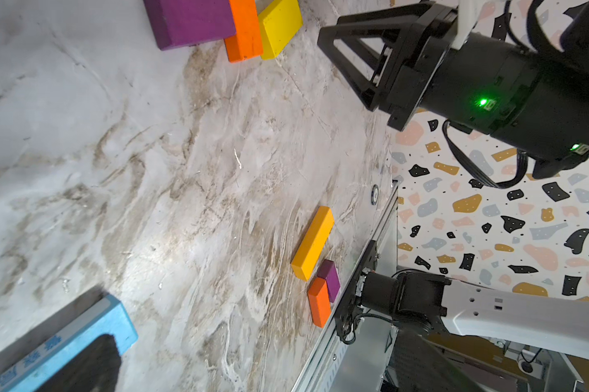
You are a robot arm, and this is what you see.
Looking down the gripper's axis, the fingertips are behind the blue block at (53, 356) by 0.022 meters.
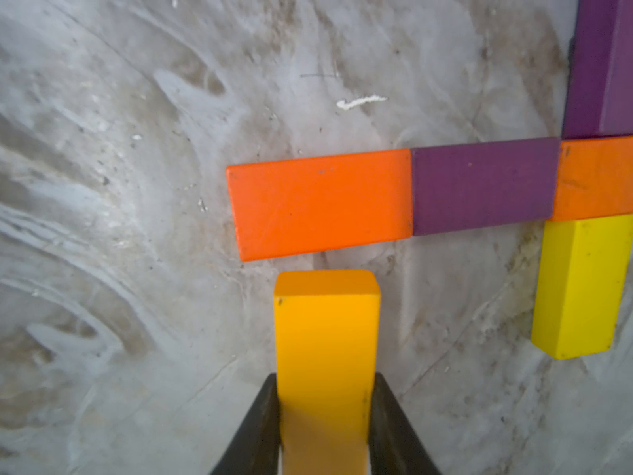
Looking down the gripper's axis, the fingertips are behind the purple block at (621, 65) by 0.048 meters.
